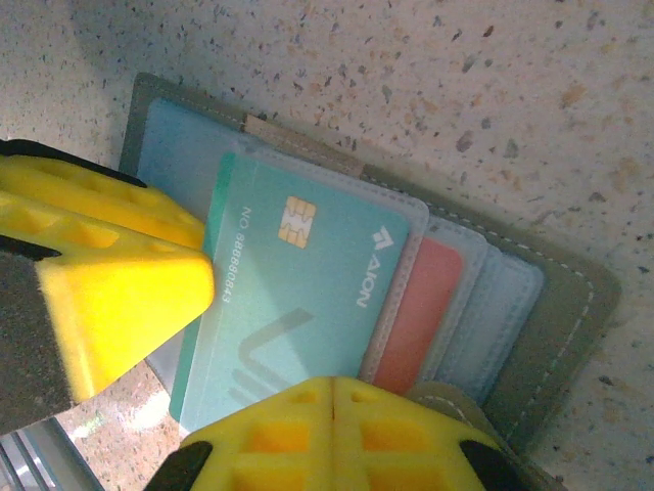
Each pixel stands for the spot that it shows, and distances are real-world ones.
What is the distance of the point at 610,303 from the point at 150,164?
0.142 m

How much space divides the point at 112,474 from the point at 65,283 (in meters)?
0.159

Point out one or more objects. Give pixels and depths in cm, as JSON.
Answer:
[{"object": "red credit card", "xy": [414, 307], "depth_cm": 8.3}, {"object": "teal credit card", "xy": [307, 286], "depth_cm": 9.4}]

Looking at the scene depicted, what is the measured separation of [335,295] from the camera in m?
0.090

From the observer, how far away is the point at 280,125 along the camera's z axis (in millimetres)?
116

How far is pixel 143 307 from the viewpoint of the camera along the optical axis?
0.092m

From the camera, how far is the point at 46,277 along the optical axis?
0.076 m

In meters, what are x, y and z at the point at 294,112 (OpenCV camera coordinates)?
(-0.010, -0.039, 0.113)

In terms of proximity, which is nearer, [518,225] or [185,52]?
[518,225]

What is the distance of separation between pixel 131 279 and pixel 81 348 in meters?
0.017

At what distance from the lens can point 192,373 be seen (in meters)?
0.116

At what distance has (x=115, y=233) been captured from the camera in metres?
0.094

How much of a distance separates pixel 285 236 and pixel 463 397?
5.2 cm

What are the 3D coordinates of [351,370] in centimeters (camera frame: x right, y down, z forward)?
(0.5, 2.7, 9.1)

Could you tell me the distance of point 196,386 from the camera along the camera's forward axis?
0.379ft

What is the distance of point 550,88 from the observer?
76 mm

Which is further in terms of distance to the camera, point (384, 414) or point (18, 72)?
point (18, 72)
